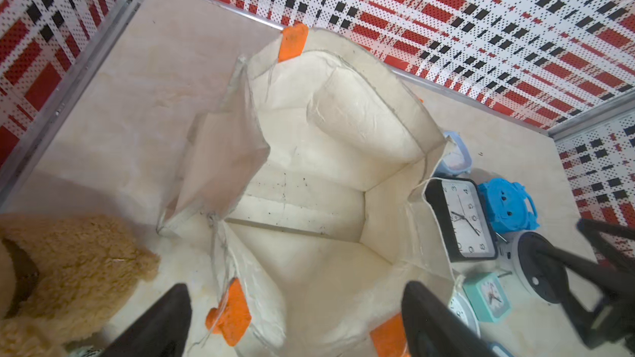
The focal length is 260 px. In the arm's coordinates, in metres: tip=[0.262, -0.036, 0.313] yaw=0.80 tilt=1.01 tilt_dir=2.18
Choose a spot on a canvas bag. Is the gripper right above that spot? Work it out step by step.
Canvas bag: at (322, 163)
Where the gripper would land: (248, 300)
Offset right in the picture: about 0.125 m
Offset up in the picture: about 0.193 m
Picture right, in the arm's axes = (cos(yaw), sin(yaw)) = (cos(0.80), sin(0.80)) = (0.697, 0.717)
Picture up, in the arm's axes = (-sin(yaw), cos(yaw)) = (-0.717, 0.697)
Move = offset right * picture right + offset up * picture up = 0.125 * (0.697, 0.717) + 0.193 * (-0.717, 0.697) = (-0.051, 0.224) m
Goal = tip + move = (0.262, -0.036) + (-0.051, 0.224) = (0.211, 0.188) m
Distance to move = sqrt((-0.051)^2 + 0.224^2) = 0.230 m
Lined up (within 0.02 m)? 0.230 >= 0.02, so no
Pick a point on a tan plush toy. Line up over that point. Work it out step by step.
Tan plush toy: at (5, 282)
Where the gripper would land: (248, 300)
Offset right in the picture: about -0.179 m
Offset up in the picture: about 0.012 m
Picture right, in the arm's axes = (cos(yaw), sin(yaw)) = (cos(0.80), sin(0.80)) = (0.697, 0.717)
Picture up, in the arm's axes = (-sin(yaw), cos(yaw)) = (-0.717, 0.697)
Move = offset right * picture right + offset up * picture up = -0.179 * (0.697, 0.717) + 0.012 * (-0.717, 0.697) = (-0.133, -0.120) m
Goal = tip + move = (0.262, -0.036) + (-0.133, -0.120) = (0.129, -0.156) m
Distance to move = sqrt((-0.133)^2 + (-0.120)^2) = 0.179 m
Lined up before the move (within 0.02 m)? 0.179 >= 0.02, so no
